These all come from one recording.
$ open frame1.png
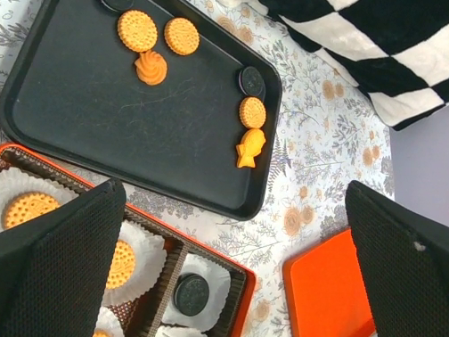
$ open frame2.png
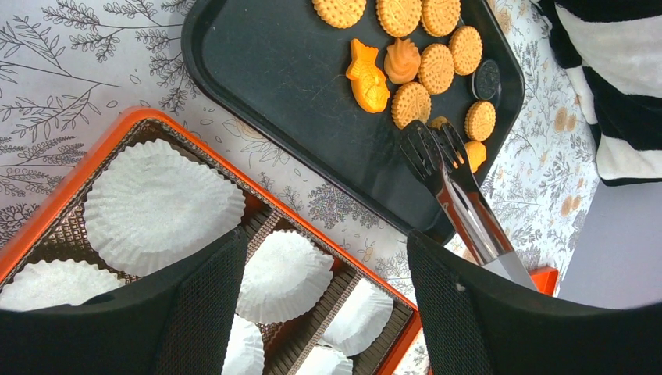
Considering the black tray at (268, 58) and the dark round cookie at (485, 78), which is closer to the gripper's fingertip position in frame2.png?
The black tray.
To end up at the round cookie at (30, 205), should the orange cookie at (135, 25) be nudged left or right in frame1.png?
Left.
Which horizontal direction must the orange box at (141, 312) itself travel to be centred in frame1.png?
Right.
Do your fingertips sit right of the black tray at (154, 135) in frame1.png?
Yes.
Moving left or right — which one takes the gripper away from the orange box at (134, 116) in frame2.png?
Right.
